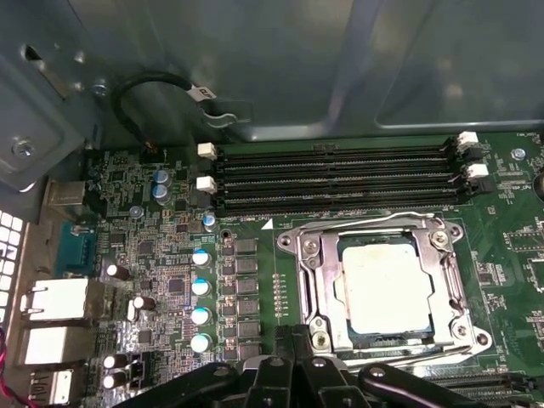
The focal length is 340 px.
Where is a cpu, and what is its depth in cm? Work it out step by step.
Position in the image: (387, 288)
Edges: (383, 243), (392, 332)
Span in pixels = sqrt((392 - 383)^2 + (332 - 243)^2) = 89 px
Physical span ≈ 4.4 cm
Distance = focal length * physical span / span in pixels = 340 * 4.4 / 89 = 16.8 cm
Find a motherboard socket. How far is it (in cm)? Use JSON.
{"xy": [310, 285], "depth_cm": 17.2}
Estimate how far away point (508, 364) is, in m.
0.164
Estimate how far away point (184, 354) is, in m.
0.164
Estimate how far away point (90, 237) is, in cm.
18.1
